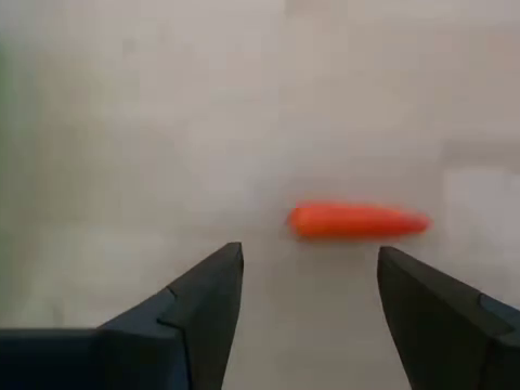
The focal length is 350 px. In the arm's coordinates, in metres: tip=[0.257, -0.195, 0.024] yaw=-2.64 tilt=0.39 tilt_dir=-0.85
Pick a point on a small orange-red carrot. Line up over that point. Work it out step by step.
Small orange-red carrot: pixel (320, 220)
Going straight down, the gripper lands at: (314, 245)
Offset right in the picture ~ 0.003 m
Offset up in the picture ~ 0.011 m
Picture right, in the arm's axes = (cos(yaw), sin(yaw)) = (cos(-2.64), sin(-2.64)) = (-0.877, -0.481)
Picture up, in the arm's axes = (-sin(yaw), cos(yaw)) = (0.481, -0.877)
Move = offset right * picture right + offset up * picture up = 0.003 * (-0.877, -0.481) + 0.011 * (0.481, -0.877) = (0.003, -0.011) m
Goal = tip + move = (0.257, -0.195) + (0.003, -0.011) = (0.260, -0.206) m
Length of the move = sqrt(0.003**2 + (-0.011)**2) = 0.011 m
Lined up before moving (within 0.02 m)? 0.011 < 0.02, so yes
